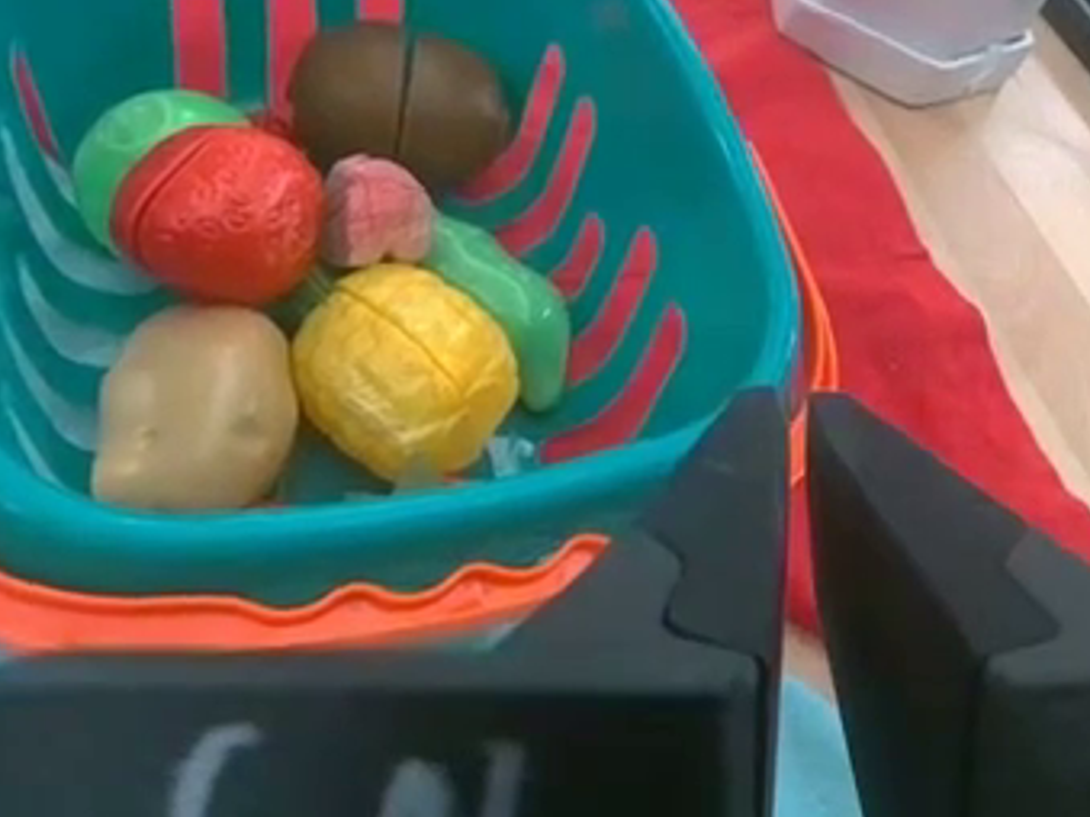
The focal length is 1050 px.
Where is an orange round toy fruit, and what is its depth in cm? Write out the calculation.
Pixel: (220, 201)
Edge pixels: (199, 301), (234, 127)
Size in pixels = sqrt((234 - 199)^2 + (301 - 127)^2) = 177 px
Actual size: about 4.2 cm
Depth = focal length * actual size / size in pixels = 1050 * 4.2 / 177 = 24.9 cm
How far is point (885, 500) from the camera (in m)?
0.082
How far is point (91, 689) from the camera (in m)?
0.034
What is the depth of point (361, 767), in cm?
3.4
